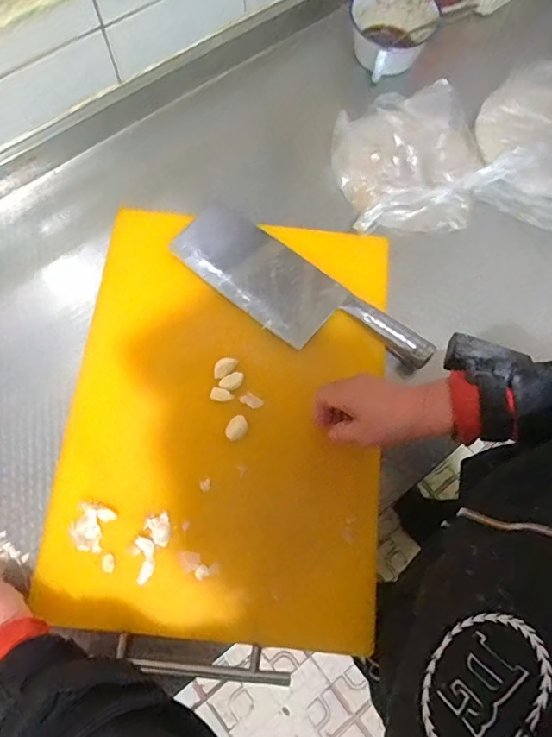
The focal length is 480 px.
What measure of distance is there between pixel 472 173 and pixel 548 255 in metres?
0.143

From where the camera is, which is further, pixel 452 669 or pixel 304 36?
pixel 304 36

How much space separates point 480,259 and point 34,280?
0.570 metres

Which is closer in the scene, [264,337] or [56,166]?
[264,337]

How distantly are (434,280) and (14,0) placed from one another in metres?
0.529

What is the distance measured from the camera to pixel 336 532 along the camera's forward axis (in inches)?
19.47

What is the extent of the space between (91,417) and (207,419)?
12.2 cm

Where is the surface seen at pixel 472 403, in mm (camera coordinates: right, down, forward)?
(154, 27, 381)

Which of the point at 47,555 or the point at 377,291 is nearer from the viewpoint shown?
the point at 47,555

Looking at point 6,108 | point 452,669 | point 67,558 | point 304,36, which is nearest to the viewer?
point 452,669

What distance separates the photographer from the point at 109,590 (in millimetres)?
466

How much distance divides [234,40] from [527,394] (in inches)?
23.96

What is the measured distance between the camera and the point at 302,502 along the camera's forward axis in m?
0.504

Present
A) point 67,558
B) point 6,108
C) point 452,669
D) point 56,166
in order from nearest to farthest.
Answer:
1. point 452,669
2. point 67,558
3. point 6,108
4. point 56,166

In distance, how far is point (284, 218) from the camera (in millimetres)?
631

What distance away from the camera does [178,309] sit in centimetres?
55.8

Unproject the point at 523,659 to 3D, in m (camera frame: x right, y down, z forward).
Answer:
(0.097, 0.114, 0.190)

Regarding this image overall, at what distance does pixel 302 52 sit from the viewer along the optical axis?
0.706 m

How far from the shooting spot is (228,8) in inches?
24.73

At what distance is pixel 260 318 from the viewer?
0.557 metres

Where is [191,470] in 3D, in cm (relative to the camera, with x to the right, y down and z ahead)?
(-8.9, 10.7, 50.8)

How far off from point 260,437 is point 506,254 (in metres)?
0.389

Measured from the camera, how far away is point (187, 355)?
54.3 cm
